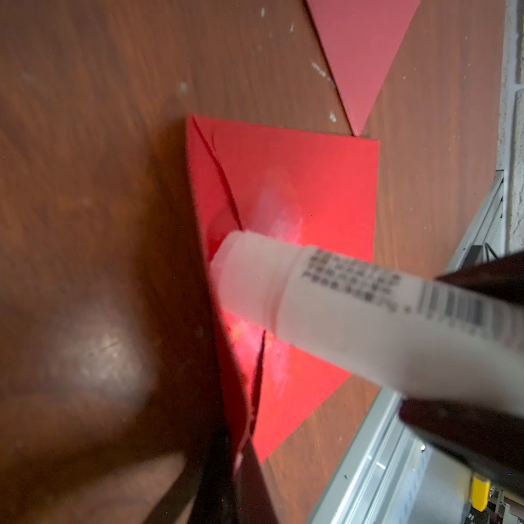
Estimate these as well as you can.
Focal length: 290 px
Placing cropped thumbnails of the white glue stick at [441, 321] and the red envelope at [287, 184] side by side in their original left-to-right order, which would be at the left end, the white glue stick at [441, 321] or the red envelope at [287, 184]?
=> The red envelope
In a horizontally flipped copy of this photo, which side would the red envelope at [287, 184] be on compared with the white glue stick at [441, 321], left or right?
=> Right
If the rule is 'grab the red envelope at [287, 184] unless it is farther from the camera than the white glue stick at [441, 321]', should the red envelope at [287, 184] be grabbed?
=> No
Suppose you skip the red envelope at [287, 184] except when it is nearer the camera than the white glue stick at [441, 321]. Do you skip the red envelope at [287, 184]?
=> Yes
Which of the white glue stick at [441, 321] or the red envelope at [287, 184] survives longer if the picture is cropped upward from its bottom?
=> The red envelope
